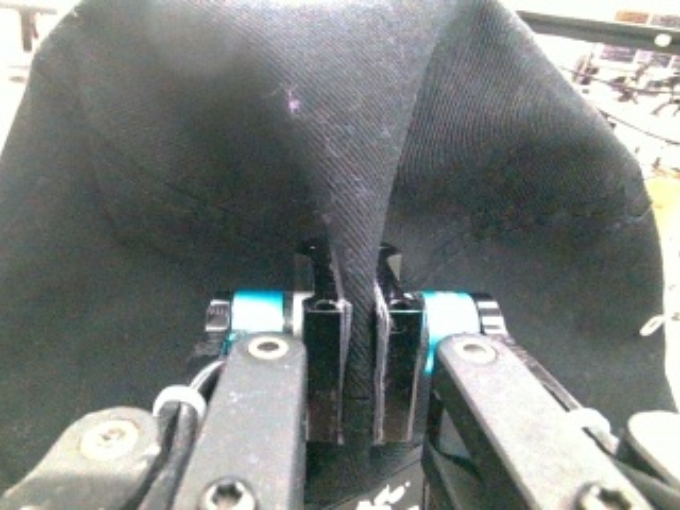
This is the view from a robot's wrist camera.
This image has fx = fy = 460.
Please determine whether the spot at (625, 166) is closer to the camera than the black cloth at (355, 160).

No.

Measure the straight-line distance from the spot at (334, 353) to the black cloth at (355, 160). (Unit: centimeters) Tell me briefly.

Somewhere around 3.6 centimeters.

If you stretched a string from the spot at (375, 117) straight to the spot at (659, 381), how long would it be (centimeters)? Tell me briefly.

Around 13.4 centimeters, point to point.

